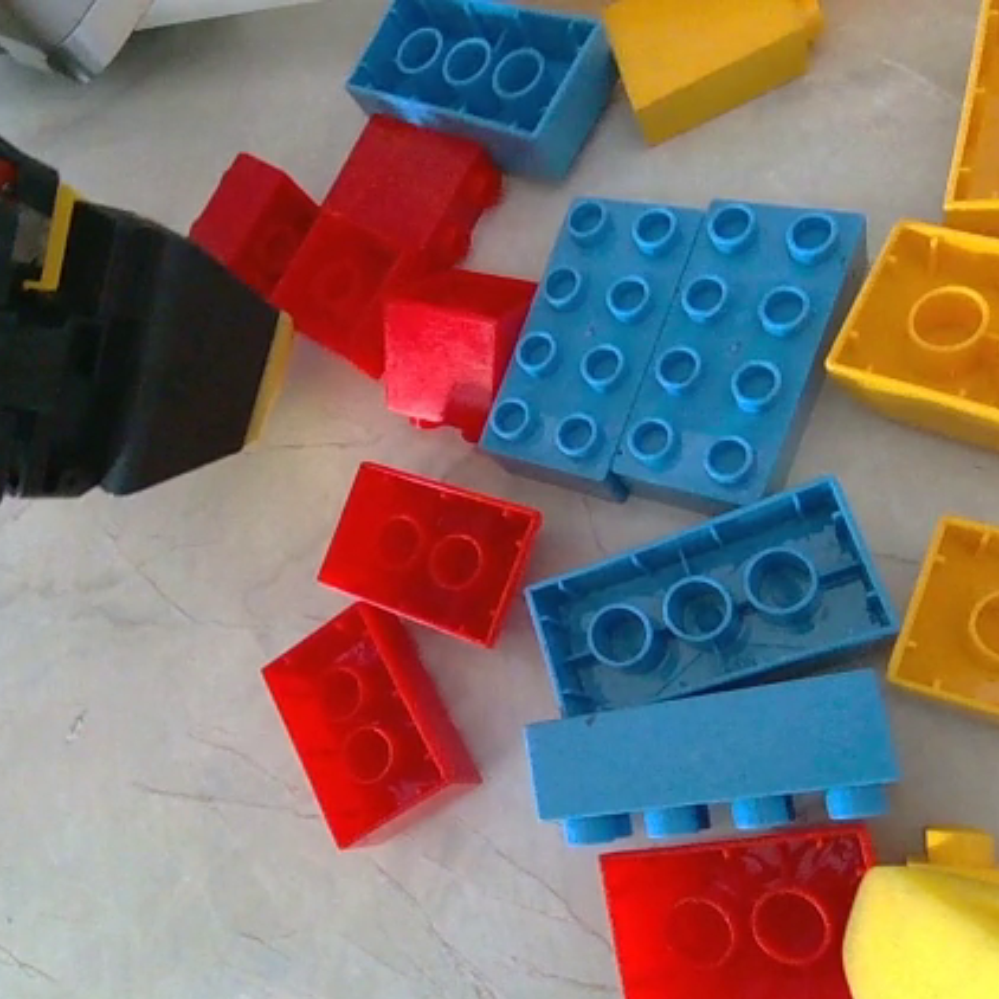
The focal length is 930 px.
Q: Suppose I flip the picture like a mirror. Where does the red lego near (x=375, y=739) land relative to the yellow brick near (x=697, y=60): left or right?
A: right
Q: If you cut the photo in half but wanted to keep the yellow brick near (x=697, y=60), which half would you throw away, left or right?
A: left
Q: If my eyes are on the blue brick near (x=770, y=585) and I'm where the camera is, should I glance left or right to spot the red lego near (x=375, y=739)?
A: left
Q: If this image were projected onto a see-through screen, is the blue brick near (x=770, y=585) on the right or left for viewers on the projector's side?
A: right
